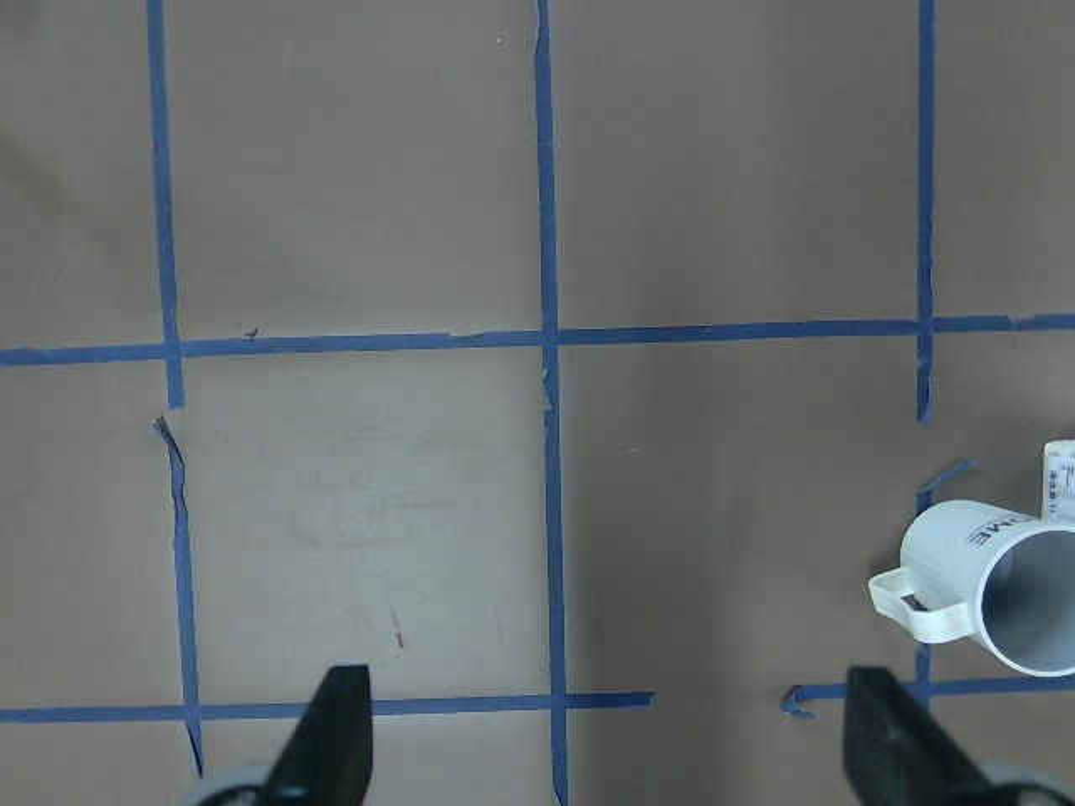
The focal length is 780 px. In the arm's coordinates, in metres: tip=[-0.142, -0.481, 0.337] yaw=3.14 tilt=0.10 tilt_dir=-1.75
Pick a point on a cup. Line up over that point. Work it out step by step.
Cup: at (986, 570)
Going straight down, the gripper lands at: (557, 486)
Gap right in the image ~ 0.226 m
Gap up in the image ~ -0.039 m
Image right, in the arm's axes = (cos(yaw), sin(yaw)) = (cos(3.14), sin(3.14)) = (-1.000, 0.002)
Image up, in the arm's axes = (-sin(yaw), cos(yaw)) = (-0.002, -1.000)
Move = gap right * image right + gap up * image up = 0.226 * (-1.000, 0.002) + (-0.039) * (-0.002, -1.000) = (-0.226, 0.039) m
Goal = tip + move = (-0.142, -0.481) + (-0.226, 0.039) = (-0.368, -0.442) m
Length of the move = sqrt((-0.226)**2 + 0.039**2) = 0.229 m
Already lined up (within 0.02 m)? 0.229 >= 0.02, so no
